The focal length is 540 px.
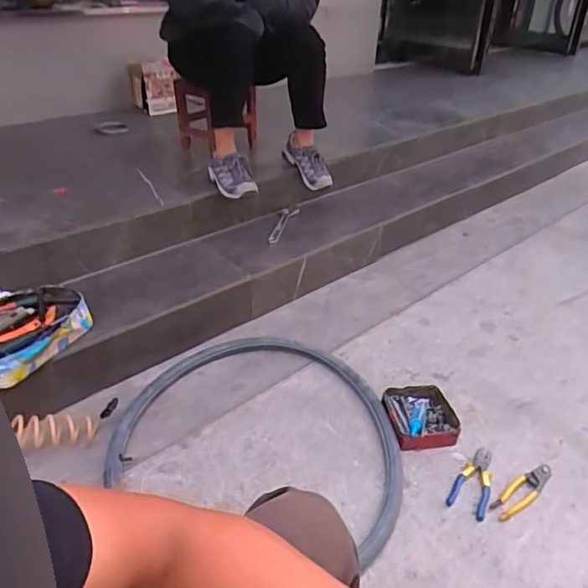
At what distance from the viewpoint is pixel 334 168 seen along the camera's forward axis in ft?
6.818

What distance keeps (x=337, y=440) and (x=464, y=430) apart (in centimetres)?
30.3

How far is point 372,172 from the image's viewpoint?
2.147m

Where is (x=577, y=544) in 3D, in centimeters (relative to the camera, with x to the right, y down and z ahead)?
(56.1, 49.6, 107.2)

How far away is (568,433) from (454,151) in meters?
1.334

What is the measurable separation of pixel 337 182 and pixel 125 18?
3.682ft

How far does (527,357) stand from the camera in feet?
5.006

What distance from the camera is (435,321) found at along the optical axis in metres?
1.651

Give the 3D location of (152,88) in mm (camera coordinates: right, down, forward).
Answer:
(-612, -892, 2350)

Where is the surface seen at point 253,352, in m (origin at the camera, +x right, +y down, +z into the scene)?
(-0.113, 0.162, 1.513)

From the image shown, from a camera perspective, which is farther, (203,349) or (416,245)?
(416,245)

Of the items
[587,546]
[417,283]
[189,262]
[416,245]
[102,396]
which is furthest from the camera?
[416,245]

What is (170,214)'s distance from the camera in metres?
1.721

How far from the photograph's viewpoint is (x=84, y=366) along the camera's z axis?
137.3 centimetres

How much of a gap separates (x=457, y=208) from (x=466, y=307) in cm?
61.1

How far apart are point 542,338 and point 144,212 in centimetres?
124.7

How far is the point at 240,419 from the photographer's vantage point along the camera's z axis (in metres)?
1.310

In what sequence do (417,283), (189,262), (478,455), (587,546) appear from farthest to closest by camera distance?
(417,283)
(189,262)
(478,455)
(587,546)

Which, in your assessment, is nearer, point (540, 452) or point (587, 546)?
point (587, 546)

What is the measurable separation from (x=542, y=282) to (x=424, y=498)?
0.979m

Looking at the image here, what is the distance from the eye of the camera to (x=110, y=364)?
1.408 meters

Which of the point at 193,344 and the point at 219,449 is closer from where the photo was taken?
the point at 219,449

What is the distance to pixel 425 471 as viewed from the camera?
119.5cm
